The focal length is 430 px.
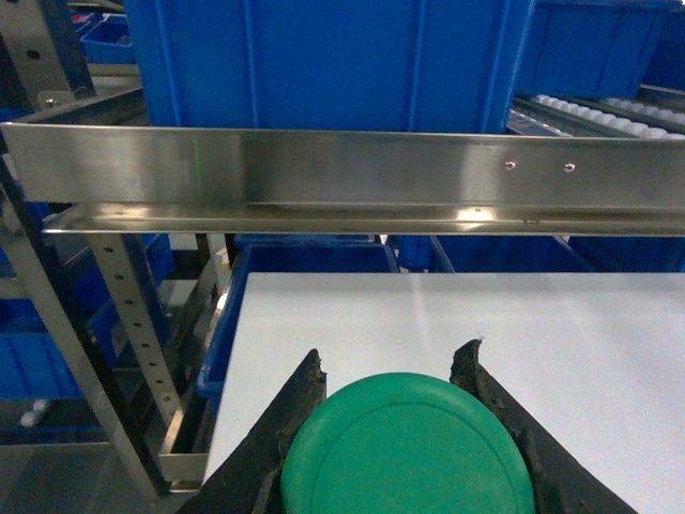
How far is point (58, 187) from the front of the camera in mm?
391

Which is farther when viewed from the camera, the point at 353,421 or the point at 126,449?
the point at 126,449

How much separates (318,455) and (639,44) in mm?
1043

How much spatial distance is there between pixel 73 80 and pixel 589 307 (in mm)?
636

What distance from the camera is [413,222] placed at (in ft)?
1.425

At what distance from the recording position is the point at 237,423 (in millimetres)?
363

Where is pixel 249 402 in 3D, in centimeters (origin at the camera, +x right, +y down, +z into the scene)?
(-8.7, 12.2, 38.0)

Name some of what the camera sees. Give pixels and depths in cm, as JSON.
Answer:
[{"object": "white worktop", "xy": [450, 322], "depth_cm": 46.5}, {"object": "green button", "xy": [407, 451], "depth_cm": 6.6}]

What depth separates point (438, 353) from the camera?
1.415 ft

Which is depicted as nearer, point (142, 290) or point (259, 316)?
point (259, 316)

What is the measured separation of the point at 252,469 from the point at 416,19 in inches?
14.99

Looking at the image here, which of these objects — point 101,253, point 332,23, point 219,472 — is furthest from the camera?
point 101,253

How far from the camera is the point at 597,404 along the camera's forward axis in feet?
1.282

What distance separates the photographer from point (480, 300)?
0.496m

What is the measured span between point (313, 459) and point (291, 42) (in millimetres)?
363

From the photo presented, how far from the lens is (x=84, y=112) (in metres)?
0.436

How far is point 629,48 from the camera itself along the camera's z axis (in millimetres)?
828

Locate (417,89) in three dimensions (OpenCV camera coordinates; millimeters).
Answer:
(62, -158, 387)
